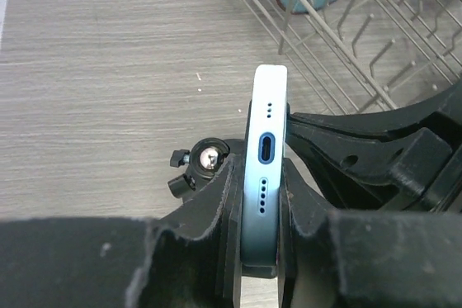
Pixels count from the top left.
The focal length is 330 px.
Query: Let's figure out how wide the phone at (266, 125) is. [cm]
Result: 1.2 cm
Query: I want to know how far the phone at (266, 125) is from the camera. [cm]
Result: 11.1 cm
